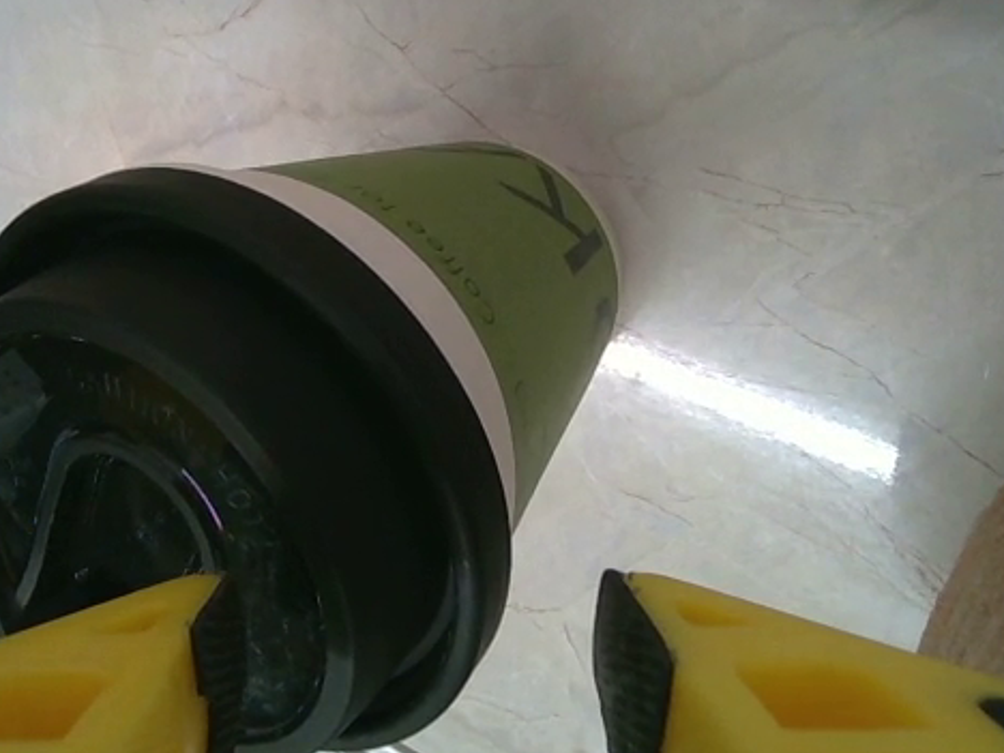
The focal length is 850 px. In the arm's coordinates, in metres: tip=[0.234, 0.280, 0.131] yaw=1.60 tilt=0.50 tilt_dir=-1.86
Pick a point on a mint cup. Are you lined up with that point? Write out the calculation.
Mint cup: pixel (297, 380)
Spot straight below the gripper: (433, 595)
Offset right in the image ≈ -0.013 m
Offset up in the image ≈ 0.025 m
Image right, in the arm's axes = (cos(yaw), sin(yaw)) = (cos(1.60), sin(1.60)) = (-0.029, 1.000)
Image up, in the arm's axes = (-sin(yaw), cos(yaw)) = (-1.000, -0.029)
Move = offset right × image right + offset up × image up = -0.013 × (-0.029, 1.000) + 0.025 × (-1.000, -0.029) = (-0.025, -0.014) m
Goal = tip + move = (0.234, 0.280) + (-0.025, -0.014) = (0.209, 0.266) m
Length of the move = √((-0.025)² + (-0.014)²) = 0.029 m
Lined up (within 0.02 m)? 0.029 ≥ 0.02, so no
